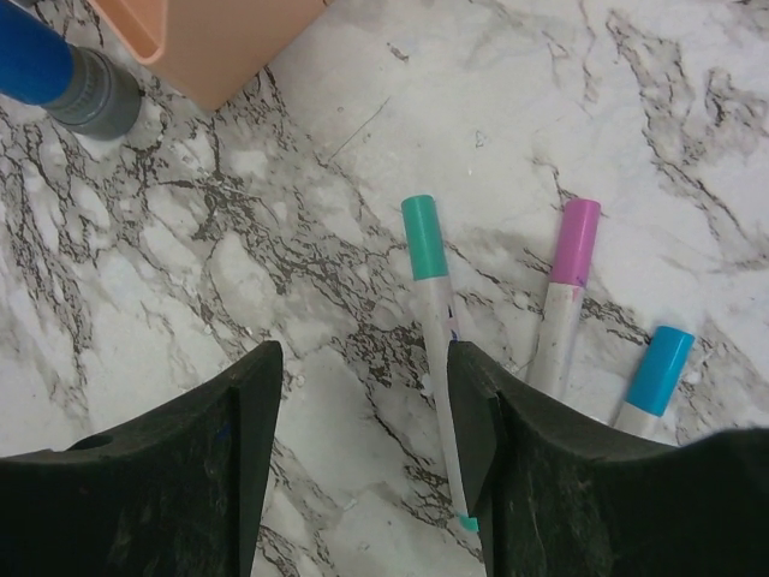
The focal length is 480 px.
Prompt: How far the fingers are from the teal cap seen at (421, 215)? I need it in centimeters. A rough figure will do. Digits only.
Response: 5

